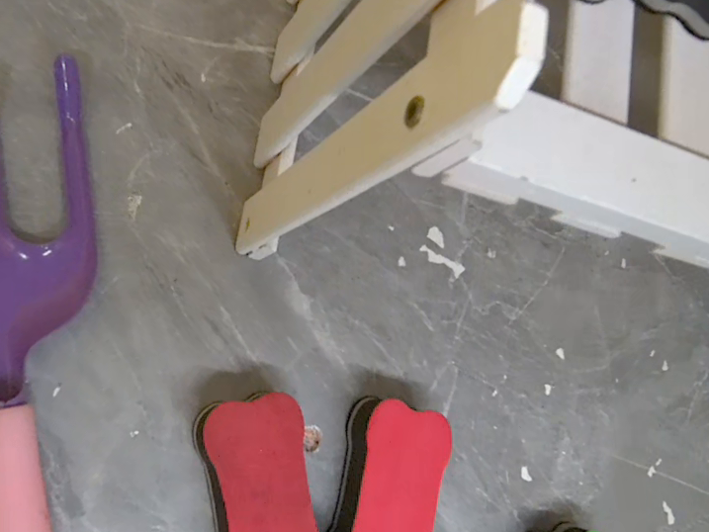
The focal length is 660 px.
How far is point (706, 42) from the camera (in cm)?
18.3
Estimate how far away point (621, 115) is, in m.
0.169
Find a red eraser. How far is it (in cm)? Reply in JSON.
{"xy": [249, 436], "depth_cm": 24.3}
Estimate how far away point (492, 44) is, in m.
0.119
